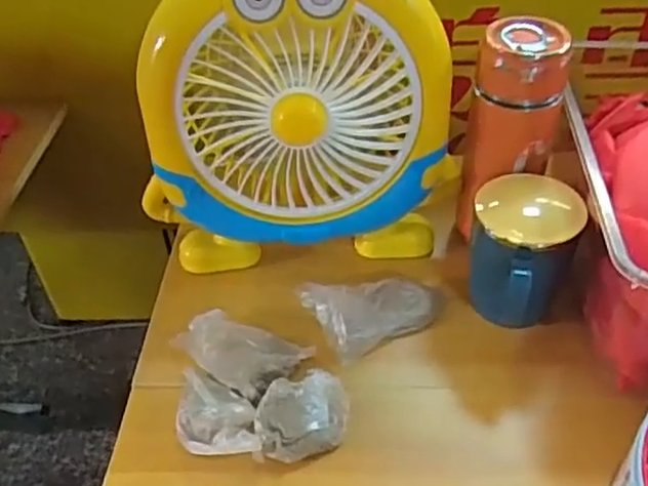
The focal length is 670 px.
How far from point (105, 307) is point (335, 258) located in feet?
2.039

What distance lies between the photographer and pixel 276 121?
0.495 meters

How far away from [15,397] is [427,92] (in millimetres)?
926

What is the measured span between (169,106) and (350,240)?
0.669 feet

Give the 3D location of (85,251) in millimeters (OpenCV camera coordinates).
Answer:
(-365, 13, 1027)

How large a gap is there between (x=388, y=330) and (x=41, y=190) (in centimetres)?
60.9

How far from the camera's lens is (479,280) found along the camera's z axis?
0.532 m

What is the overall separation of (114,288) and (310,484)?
70.0 cm

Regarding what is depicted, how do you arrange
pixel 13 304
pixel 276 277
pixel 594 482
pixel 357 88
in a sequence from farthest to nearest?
pixel 13 304, pixel 276 277, pixel 357 88, pixel 594 482

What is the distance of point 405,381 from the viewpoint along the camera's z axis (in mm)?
507

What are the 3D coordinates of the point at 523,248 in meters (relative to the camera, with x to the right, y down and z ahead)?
(0.143, 0.004, 0.481)

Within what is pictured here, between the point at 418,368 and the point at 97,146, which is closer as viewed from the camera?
the point at 418,368

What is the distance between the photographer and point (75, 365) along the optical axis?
1.161 metres

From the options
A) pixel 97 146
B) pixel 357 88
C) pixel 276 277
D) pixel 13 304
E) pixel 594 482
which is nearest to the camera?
pixel 594 482

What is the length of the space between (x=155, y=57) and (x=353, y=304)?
24.2 cm

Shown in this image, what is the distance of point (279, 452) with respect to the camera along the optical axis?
0.463m

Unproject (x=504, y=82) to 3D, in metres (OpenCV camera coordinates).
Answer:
(0.136, -0.121, 0.504)

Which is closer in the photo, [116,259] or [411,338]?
[411,338]

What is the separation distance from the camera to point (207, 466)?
1.522ft

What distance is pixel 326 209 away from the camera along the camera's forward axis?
56.0 centimetres

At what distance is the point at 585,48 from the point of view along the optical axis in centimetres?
75.2

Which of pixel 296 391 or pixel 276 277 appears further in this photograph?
pixel 276 277

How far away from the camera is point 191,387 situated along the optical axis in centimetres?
49.2
